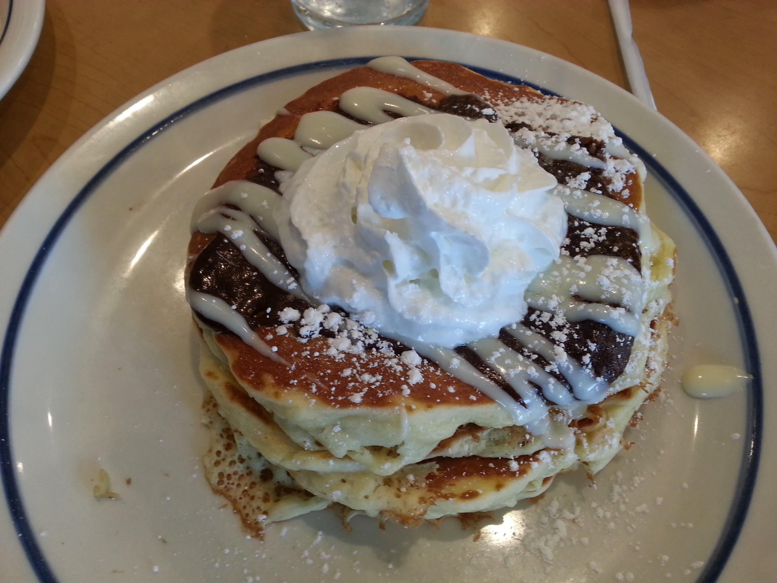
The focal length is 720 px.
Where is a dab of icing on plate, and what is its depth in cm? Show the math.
Location: (713, 380)
Endpoints: (681, 382), (752, 377)
Apparent span = √((752 - 681)² + (382 - 377)²) = 71 px
True span ≈ 2.1 cm
Depth = focal length · true span / apparent span = 720 · 2.1 / 71 = 21.3 cm
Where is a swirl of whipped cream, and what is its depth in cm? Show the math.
Location: (422, 228)
Endpoints: (277, 221), (564, 232)
Apparent span = √((564 - 277)² + (232 - 221)²) = 287 px
True span ≈ 7.3 cm
Depth = focal length · true span / apparent span = 720 · 7.3 / 287 = 18.3 cm
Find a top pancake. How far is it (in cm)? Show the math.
Location: (379, 371)
Endpoints: (220, 356), (670, 251)
Apparent span = √((670 - 220)² + (356 - 251)²) = 462 px
True span ≈ 11.8 cm
Depth = focal length · true span / apparent span = 720 · 11.8 / 462 = 18.4 cm
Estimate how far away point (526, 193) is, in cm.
18.8
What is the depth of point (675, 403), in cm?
22.1
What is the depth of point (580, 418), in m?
0.205
